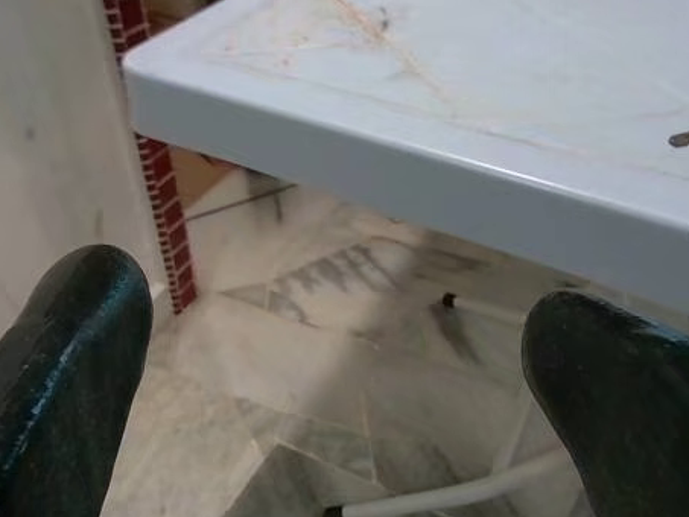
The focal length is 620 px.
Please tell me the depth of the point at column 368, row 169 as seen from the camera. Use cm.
30.8
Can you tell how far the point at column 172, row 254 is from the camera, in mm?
1076
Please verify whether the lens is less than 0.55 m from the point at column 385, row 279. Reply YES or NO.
NO
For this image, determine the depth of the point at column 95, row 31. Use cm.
81.8
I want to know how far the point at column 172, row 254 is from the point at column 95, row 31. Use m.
0.398
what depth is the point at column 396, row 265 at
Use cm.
127.5
